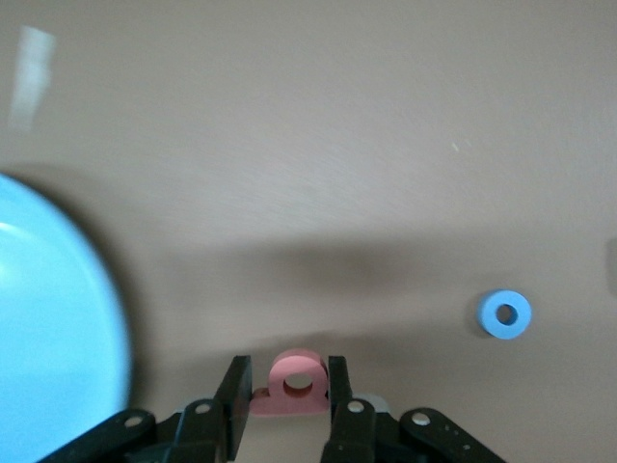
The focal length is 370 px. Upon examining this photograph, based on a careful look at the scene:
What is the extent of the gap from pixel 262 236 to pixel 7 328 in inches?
5.62

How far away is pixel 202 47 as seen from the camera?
195 mm

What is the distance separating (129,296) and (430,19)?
0.701ft

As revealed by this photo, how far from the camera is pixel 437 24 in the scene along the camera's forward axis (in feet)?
0.625

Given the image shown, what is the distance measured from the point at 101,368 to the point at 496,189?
0.218 metres

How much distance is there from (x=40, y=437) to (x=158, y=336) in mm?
79

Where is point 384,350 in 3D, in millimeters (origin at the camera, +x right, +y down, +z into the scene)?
(38, 61, 196)

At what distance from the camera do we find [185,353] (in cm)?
19.9

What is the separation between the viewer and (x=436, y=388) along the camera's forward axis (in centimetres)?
19.6

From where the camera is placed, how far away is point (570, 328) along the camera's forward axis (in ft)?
0.635

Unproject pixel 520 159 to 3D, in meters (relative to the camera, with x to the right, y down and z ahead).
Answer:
(0.108, -0.039, 0.191)

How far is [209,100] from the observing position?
195 millimetres

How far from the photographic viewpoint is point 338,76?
7.59 inches

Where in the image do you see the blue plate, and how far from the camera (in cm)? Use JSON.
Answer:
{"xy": [48, 319], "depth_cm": 19.2}

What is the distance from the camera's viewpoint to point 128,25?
0.642 feet
